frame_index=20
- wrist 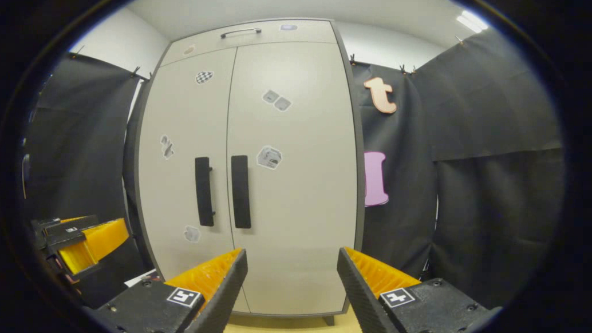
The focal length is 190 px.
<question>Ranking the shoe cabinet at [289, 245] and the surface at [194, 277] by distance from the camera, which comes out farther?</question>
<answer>the shoe cabinet at [289, 245]</answer>
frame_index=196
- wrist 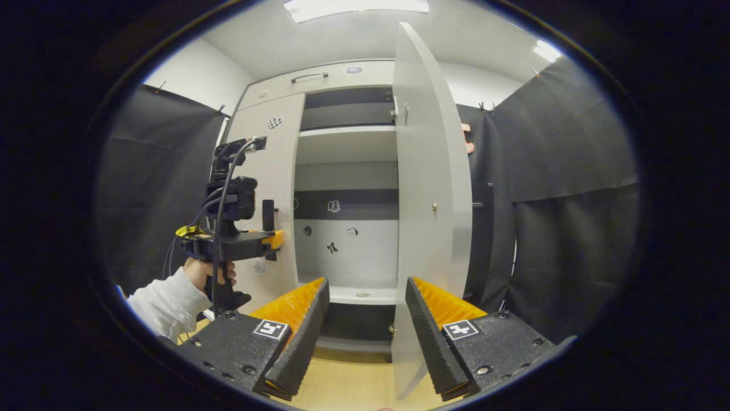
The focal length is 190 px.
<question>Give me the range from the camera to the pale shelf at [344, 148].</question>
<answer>~19.4 inches</answer>
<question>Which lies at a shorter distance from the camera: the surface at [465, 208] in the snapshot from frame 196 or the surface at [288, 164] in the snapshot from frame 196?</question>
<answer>the surface at [465, 208] in the snapshot from frame 196</answer>
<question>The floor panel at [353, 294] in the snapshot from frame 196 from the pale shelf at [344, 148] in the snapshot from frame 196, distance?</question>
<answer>~17.9 inches</answer>
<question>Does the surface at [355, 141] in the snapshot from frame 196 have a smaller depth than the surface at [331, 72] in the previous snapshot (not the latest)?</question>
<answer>no</answer>
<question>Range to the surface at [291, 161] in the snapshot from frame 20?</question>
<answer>~13.7 inches</answer>
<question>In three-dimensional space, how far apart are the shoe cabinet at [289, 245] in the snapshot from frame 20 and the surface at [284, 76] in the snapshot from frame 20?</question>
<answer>~16.1 inches</answer>
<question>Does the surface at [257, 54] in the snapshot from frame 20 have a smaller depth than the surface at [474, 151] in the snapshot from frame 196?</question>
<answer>yes</answer>
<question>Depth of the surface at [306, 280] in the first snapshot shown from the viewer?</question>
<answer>~13.3 inches</answer>
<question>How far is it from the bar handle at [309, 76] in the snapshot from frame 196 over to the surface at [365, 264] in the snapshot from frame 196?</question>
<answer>~29.8 inches</answer>
